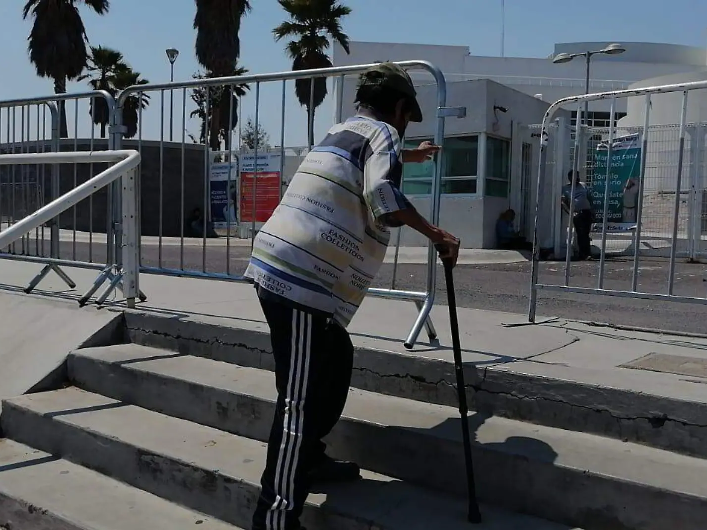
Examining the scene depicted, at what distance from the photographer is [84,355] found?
460 cm

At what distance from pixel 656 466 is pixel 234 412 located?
204 cm

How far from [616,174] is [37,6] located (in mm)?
30607

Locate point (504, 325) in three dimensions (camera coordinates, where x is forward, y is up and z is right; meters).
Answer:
(4.62, -0.39, 0.99)

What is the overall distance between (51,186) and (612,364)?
16.1ft

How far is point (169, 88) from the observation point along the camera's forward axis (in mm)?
5634

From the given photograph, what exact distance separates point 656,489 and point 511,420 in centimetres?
80

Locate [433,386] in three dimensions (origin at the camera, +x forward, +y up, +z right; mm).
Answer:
(3409, -583, 382)

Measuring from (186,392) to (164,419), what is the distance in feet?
0.66

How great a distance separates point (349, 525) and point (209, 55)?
94.5 feet

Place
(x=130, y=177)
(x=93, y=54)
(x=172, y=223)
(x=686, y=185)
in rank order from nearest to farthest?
(x=130, y=177) → (x=686, y=185) → (x=172, y=223) → (x=93, y=54)

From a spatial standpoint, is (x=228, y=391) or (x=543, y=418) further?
(x=228, y=391)

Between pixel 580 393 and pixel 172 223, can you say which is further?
pixel 172 223

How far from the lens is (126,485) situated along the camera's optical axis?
3643 millimetres

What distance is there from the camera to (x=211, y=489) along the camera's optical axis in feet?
10.7

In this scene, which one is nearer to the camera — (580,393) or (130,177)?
(580,393)

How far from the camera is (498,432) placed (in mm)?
2992

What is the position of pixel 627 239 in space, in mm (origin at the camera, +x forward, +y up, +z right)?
(6534, 233, 2546)

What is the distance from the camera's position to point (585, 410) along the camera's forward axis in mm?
2955

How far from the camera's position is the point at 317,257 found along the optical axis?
8.78 feet

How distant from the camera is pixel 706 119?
17563 mm

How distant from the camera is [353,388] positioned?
12.2ft

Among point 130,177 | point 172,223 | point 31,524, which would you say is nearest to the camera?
point 31,524
